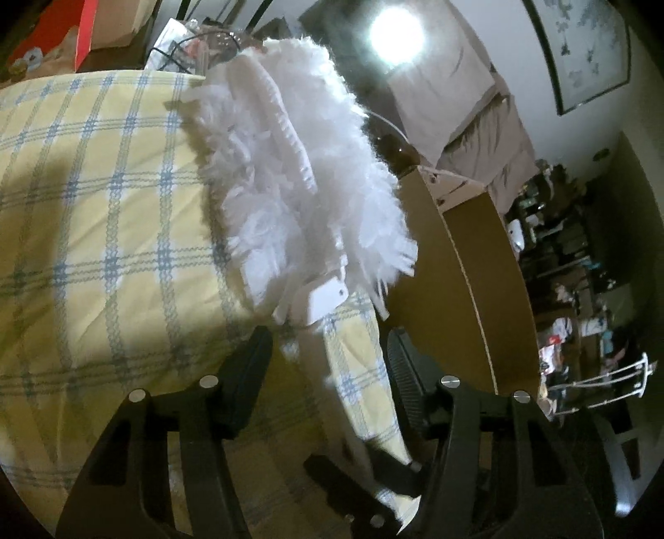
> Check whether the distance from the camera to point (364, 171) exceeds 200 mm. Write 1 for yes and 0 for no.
0
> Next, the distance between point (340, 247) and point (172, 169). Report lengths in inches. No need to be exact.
About 5 in, straight-line.
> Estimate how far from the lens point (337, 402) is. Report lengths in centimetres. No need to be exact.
Maybe 14 cm.
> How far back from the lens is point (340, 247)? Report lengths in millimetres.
143 mm from the camera.
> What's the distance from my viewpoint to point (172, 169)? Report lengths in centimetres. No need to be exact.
Depth: 13 cm.
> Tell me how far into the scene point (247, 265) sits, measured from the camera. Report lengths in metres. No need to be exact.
About 0.14 m.
